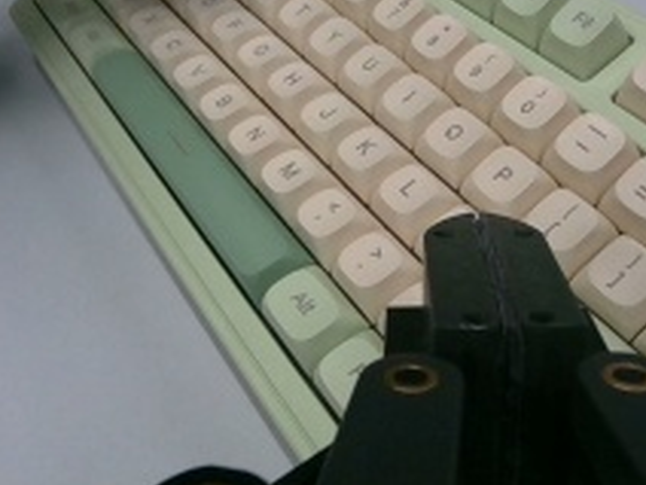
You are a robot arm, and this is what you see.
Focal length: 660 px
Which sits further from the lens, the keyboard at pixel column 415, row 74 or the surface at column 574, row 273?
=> The more distant is the keyboard at pixel column 415, row 74.
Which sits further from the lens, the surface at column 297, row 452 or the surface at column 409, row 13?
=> The more distant is the surface at column 409, row 13.
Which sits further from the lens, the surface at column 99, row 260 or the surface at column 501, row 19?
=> The more distant is the surface at column 99, row 260.
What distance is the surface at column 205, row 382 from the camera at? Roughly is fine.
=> Looks like 185 millimetres.
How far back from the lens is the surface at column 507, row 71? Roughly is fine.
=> Maybe 167 millimetres.
